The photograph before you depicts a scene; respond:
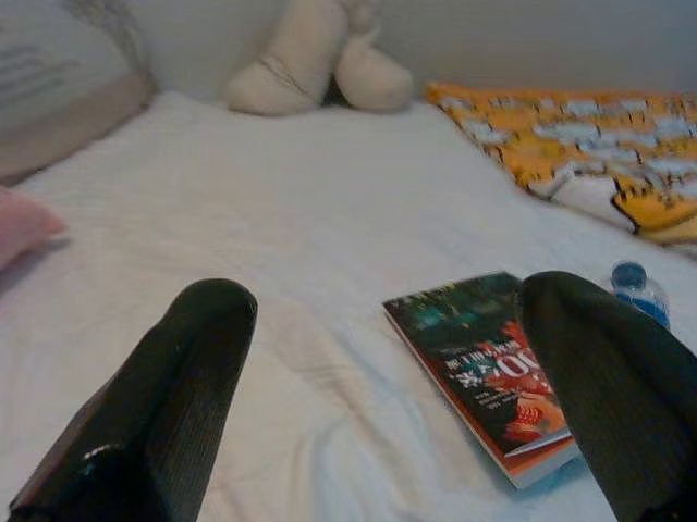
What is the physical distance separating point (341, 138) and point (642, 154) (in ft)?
1.92

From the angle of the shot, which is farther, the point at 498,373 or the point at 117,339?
the point at 117,339

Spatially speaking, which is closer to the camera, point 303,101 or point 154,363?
point 154,363

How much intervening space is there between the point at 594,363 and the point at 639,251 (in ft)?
1.90

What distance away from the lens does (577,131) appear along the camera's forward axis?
3.224 feet

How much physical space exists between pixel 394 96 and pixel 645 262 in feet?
2.41

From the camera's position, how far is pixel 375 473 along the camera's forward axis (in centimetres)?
29.5

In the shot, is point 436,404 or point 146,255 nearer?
point 436,404

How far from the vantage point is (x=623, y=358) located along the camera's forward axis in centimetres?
6.9

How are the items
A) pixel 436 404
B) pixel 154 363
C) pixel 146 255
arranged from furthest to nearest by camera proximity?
pixel 146 255 > pixel 436 404 > pixel 154 363

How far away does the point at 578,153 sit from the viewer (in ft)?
2.79

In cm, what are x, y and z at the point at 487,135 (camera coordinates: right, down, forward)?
(28.6, -26.7, 93.1)

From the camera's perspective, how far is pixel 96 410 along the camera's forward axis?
0.06m

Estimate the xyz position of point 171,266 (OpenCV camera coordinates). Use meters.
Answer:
(-0.202, 0.005, 0.502)

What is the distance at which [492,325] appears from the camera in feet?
1.25

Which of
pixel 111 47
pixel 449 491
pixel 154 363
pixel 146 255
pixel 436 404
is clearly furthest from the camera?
pixel 111 47

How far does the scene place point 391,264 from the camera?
0.52 metres

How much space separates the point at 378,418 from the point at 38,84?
850mm

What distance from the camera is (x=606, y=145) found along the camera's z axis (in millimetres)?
902

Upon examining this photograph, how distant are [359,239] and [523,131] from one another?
0.60 m

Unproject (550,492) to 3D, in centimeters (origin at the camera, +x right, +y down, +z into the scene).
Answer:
(13.0, 15.0, 28.9)

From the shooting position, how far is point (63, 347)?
38.6 centimetres

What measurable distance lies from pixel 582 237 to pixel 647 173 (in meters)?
0.30
